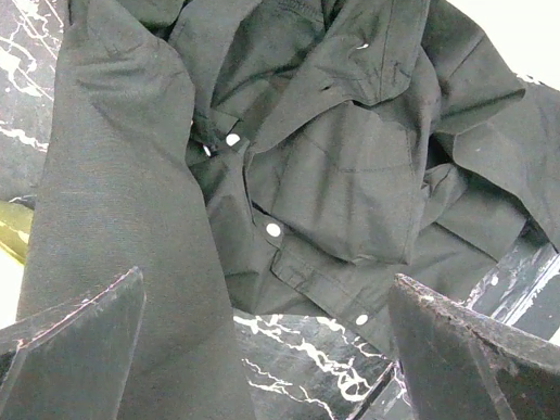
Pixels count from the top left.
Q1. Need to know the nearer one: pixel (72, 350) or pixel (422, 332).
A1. pixel (72, 350)

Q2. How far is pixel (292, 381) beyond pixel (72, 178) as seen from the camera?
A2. approximately 211 mm

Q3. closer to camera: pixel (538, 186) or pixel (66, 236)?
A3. pixel (66, 236)

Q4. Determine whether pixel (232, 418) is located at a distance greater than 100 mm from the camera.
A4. yes

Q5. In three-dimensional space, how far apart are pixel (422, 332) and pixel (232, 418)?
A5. approximately 143 mm

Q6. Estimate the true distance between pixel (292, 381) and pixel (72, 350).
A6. approximately 348 mm

